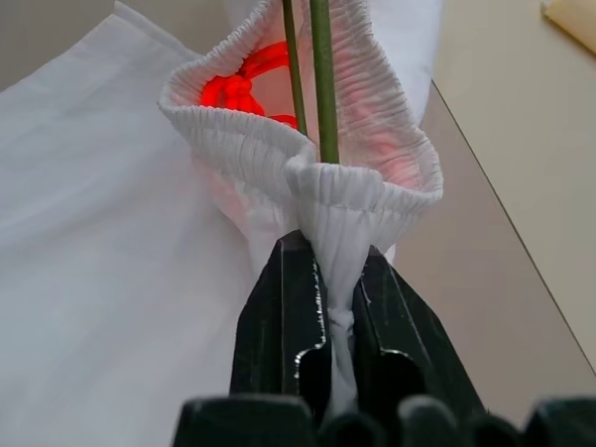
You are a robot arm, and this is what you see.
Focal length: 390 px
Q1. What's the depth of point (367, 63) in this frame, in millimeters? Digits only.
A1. 115

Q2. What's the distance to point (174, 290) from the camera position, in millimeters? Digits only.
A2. 209

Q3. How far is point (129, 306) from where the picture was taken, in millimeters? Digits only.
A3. 199

